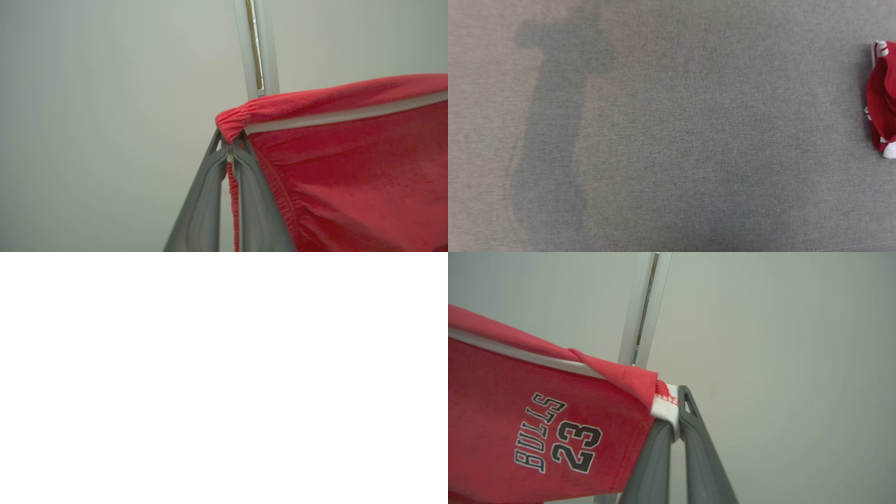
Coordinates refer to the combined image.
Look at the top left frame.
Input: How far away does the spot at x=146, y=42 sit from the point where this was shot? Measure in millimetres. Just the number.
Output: 402
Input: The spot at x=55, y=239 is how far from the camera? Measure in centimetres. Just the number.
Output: 41.0
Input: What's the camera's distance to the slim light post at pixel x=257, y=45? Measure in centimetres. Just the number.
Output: 44.8
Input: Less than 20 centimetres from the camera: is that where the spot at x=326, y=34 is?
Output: no
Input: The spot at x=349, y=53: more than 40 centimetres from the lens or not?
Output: yes
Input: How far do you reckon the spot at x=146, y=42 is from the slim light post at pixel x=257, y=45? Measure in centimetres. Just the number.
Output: 27.5
